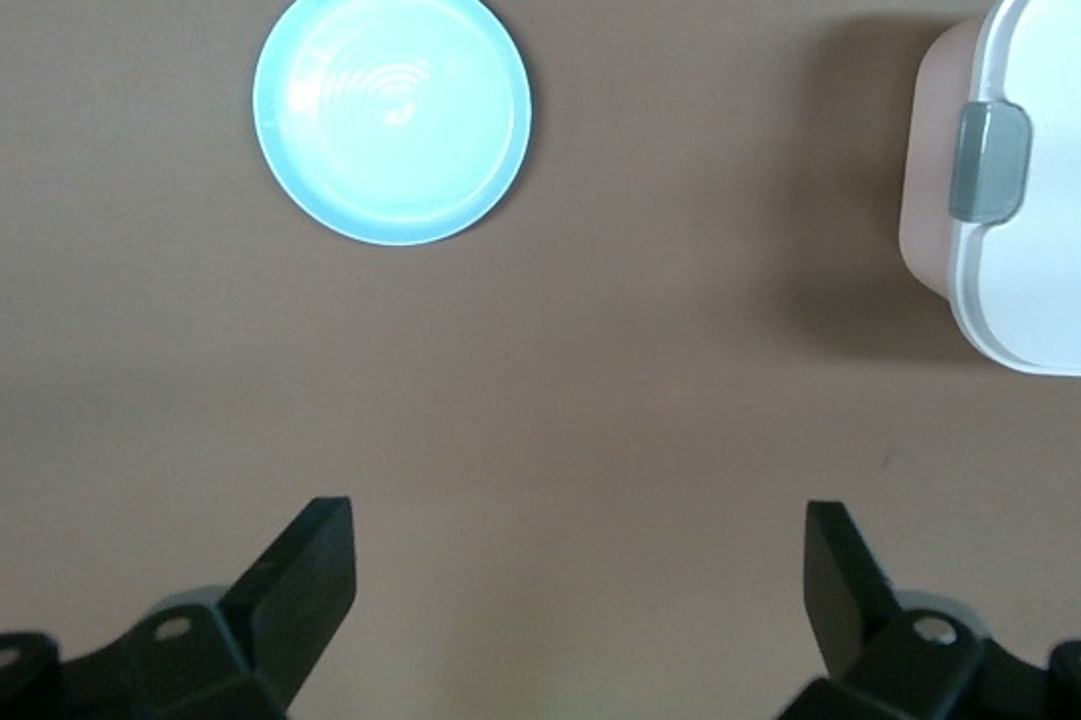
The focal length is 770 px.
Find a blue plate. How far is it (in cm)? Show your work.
Position in the image: (390, 97)
Edges: (253, 105), (530, 105)
Span in the image = 530 − 253 = 277 px
Real span ≈ 18.6 cm
Distance = focal length × real span / span in the image = 770 × 18.6 / 277 = 51.7 cm
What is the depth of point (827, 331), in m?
0.586
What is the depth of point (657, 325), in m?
0.576
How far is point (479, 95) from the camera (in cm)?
52.9
